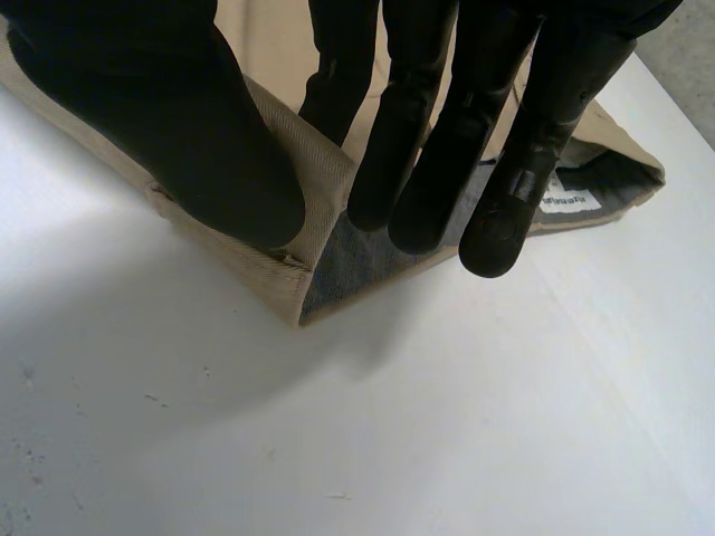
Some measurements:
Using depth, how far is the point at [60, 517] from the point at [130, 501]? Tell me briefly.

0.015 meters or so.

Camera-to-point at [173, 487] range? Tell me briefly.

0.116 meters from the camera.

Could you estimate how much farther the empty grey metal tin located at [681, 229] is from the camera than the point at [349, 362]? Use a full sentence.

I can't tell, because I don't see any empty grey metal tin.

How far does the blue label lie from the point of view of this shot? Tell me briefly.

I can't spot any blue label.

